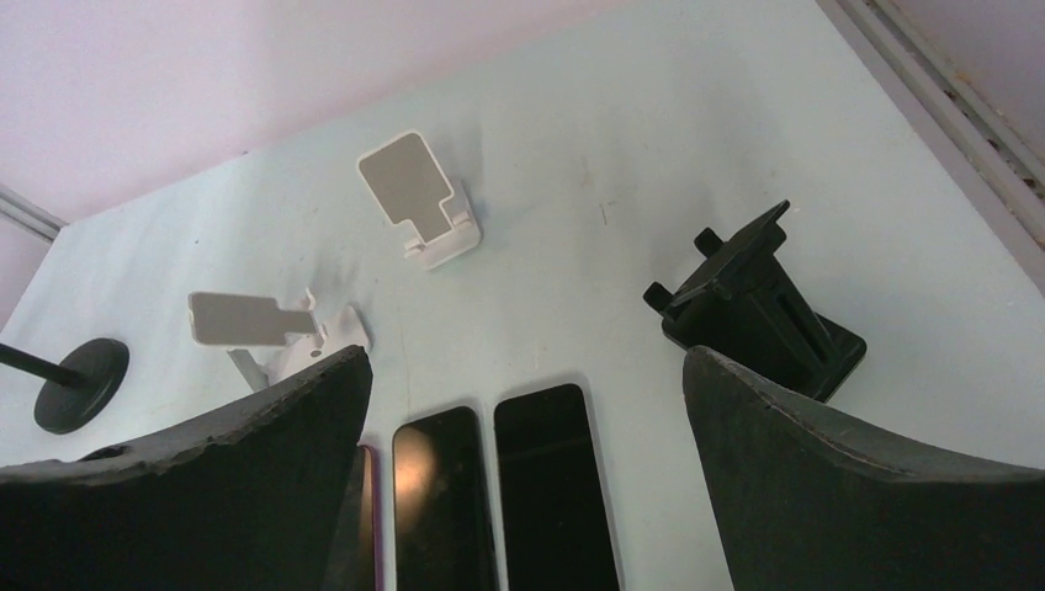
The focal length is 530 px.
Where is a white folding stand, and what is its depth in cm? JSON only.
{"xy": [423, 200], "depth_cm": 46.9}
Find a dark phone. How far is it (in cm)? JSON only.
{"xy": [354, 547], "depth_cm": 37.4}
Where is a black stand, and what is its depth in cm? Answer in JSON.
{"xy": [738, 310], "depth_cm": 30.0}
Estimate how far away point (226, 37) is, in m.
0.63
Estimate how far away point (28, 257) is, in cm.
82.6
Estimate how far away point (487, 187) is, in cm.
53.6
